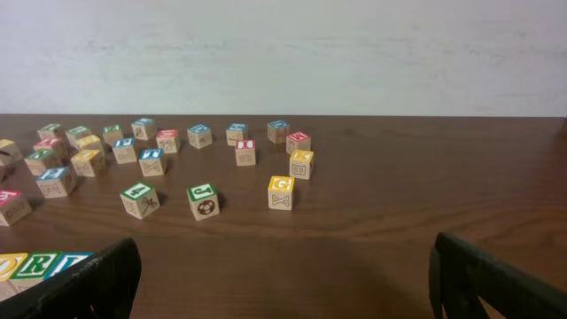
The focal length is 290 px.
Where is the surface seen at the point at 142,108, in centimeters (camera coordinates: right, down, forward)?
(-30.6, -11.0, 63.2)

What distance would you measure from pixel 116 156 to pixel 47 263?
0.725ft

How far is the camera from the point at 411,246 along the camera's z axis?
1.005 feet

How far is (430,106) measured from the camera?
0.597 m

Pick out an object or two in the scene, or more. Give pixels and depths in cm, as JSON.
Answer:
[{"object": "pale wall", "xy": [283, 53], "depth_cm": 55.8}]

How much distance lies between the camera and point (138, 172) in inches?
17.26

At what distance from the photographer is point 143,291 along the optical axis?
0.267m

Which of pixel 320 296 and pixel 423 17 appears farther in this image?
pixel 423 17

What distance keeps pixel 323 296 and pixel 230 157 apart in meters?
0.274

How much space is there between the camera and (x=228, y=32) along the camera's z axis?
54.2 cm

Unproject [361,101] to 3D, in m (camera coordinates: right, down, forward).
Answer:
(0.169, -0.118, 0.599)

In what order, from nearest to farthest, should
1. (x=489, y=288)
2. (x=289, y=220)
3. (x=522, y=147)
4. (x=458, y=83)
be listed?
(x=489, y=288)
(x=289, y=220)
(x=522, y=147)
(x=458, y=83)

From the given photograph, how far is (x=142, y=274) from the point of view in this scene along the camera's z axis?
0.092m

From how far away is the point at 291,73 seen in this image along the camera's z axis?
1.895ft

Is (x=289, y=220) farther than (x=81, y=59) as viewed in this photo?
No

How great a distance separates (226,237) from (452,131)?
1.524 feet

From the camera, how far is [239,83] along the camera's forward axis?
592mm

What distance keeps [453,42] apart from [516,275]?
23.27 inches
